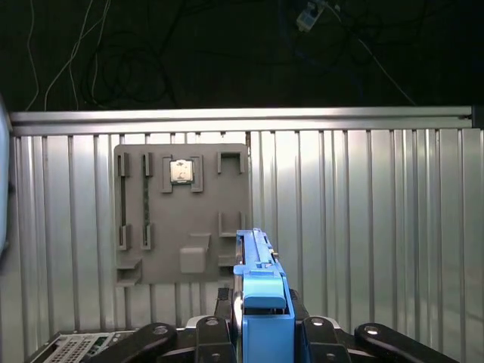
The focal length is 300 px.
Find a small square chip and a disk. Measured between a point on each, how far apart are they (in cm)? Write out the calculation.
Small square chip: at (180, 171), depth ≈ 45.5 cm
Disk: at (261, 273), depth ≈ 13.9 cm
Gap in the image plane ≈ 12.0 cm
Depth gap = 45.5 − 13.9 = 31.6 cm
Distance = √(gap in the image plane² + depth gap²) = √(12.0² + 31.6²) = 33.8 cm
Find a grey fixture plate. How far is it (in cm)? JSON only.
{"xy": [182, 228], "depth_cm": 46.9}
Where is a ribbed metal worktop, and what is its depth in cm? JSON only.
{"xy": [363, 228], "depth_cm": 49.3}
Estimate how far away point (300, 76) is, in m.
1.323
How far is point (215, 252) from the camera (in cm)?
47.3
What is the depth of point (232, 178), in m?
0.472
